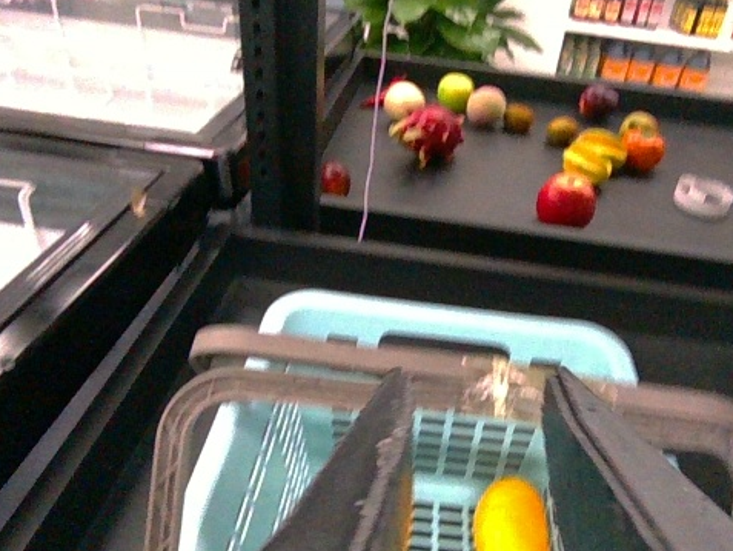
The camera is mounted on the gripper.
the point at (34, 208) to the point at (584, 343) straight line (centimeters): 69.2
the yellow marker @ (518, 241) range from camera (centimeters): can't see any yellow marker
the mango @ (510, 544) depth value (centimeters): 48.7
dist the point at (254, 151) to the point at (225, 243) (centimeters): 12.5
